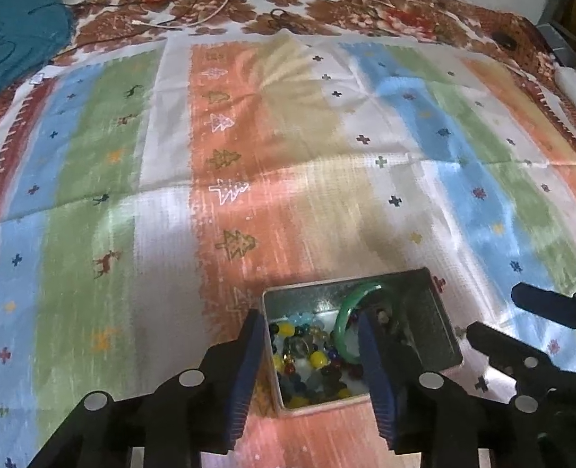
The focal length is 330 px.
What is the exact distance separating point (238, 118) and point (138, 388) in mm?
360

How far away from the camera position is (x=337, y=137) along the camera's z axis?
0.425 m

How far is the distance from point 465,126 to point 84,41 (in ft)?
2.820

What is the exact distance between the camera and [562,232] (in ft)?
1.231

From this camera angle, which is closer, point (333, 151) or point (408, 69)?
point (333, 151)

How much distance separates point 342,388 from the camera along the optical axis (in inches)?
9.78

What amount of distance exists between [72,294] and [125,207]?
0.108 meters

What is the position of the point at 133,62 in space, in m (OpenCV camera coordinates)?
(-0.302, -0.328, 0.514)

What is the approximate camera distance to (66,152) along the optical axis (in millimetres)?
377

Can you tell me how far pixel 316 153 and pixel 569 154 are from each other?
617 millimetres

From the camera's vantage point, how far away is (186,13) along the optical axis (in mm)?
635

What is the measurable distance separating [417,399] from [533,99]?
3.075ft

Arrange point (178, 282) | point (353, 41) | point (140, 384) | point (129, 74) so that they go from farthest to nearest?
point (353, 41), point (129, 74), point (178, 282), point (140, 384)

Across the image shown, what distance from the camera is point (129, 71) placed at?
49.5cm

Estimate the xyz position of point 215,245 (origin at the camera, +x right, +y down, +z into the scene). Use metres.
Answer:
(-0.073, 0.011, 0.322)

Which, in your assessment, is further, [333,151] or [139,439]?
[333,151]

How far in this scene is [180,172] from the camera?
372 mm

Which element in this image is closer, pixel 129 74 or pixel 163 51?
pixel 129 74

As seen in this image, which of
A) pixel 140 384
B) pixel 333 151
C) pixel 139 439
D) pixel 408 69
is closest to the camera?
pixel 139 439

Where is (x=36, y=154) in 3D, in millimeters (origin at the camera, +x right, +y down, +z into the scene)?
(-384, -120, 375)

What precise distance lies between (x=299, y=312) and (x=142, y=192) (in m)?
0.215

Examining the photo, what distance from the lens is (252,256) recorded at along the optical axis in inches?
12.66

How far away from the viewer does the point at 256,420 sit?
230 millimetres
